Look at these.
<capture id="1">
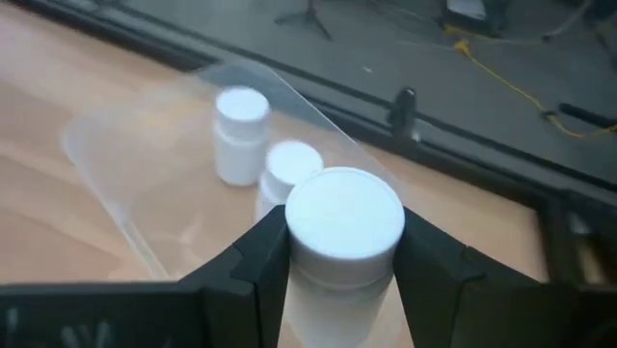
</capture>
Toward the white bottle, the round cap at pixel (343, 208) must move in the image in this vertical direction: up.
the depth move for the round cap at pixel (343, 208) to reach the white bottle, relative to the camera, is farther
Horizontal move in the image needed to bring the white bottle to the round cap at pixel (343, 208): right.
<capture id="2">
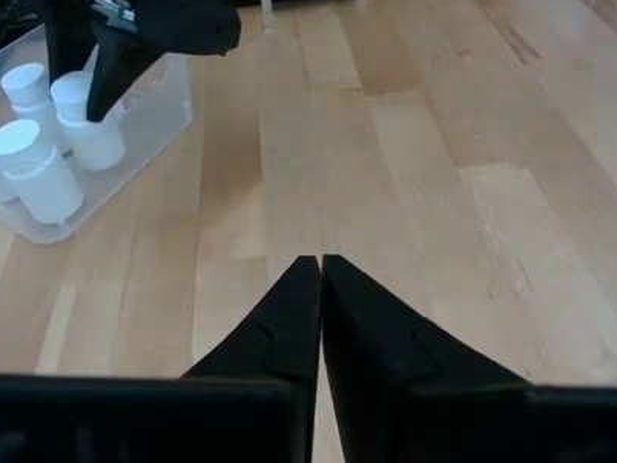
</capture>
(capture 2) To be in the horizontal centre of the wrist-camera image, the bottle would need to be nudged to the right.
